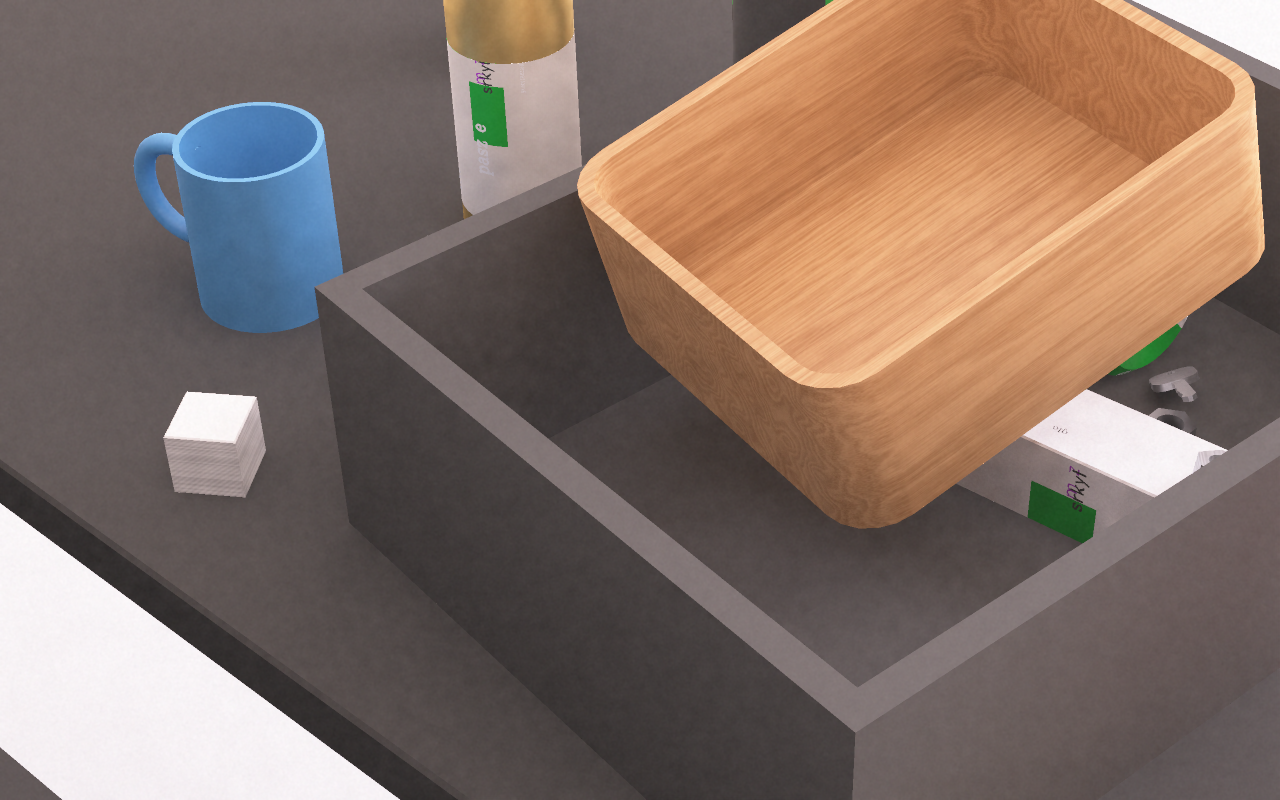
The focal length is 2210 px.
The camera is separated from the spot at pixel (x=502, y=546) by 802 millimetres.
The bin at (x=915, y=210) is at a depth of 903 millimetres.
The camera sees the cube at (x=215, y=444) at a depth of 913 millimetres.
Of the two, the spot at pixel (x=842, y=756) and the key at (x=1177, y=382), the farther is the key at (x=1177, y=382).
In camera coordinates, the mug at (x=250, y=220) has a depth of 982 millimetres.
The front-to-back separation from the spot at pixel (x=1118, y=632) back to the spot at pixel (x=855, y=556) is 152 millimetres.
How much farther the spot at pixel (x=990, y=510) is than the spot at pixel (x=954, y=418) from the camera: 122 millimetres.
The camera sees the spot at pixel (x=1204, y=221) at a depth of 806 millimetres.
